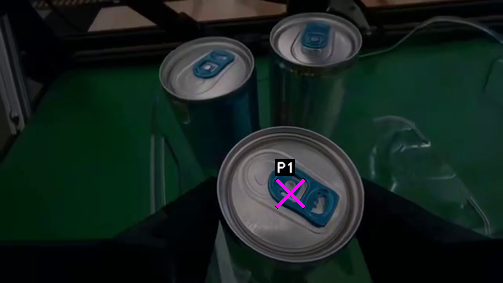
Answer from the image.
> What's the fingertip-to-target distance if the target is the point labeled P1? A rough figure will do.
1 inch.
